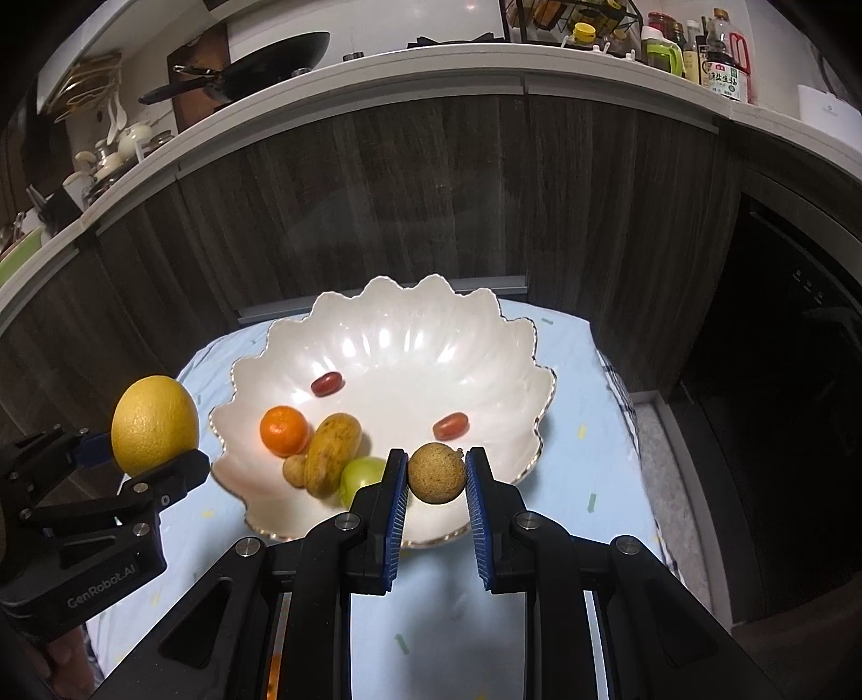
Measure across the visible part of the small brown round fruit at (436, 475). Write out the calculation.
True span ~ 2.1 cm
Opposite edges: (436, 442), (436, 504)
Span in pixels = 504 - 442 = 62 px
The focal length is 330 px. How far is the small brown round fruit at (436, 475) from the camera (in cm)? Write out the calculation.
Depth = focal length * true span / span in pixels = 330 * 2.1 / 62 = 11.2 cm
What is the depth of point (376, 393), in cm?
32.2
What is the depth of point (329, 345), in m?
0.344
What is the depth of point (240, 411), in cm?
26.5
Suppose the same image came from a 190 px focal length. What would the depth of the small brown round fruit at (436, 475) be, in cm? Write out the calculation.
Depth = focal length * true span / span in pixels = 190 * 2.1 / 62 = 6.4 cm
